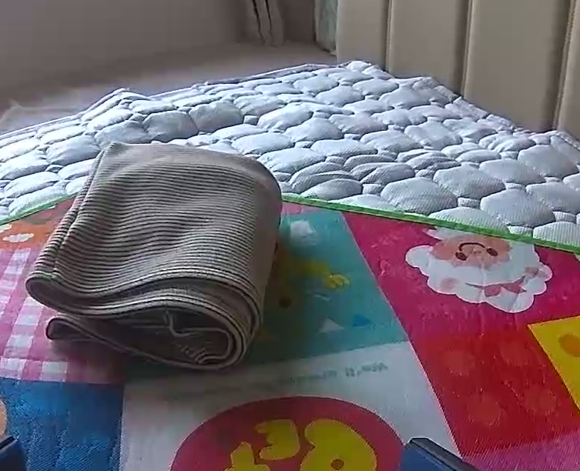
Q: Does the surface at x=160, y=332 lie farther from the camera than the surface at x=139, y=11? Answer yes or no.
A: no
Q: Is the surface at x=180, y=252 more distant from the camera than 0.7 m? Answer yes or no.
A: no
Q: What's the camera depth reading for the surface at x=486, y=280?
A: The distance between the lens and the surface at x=486, y=280 is 0.44 m.
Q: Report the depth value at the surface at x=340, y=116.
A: From the viewpoint of this photo, the surface at x=340, y=116 is 0.77 m away.
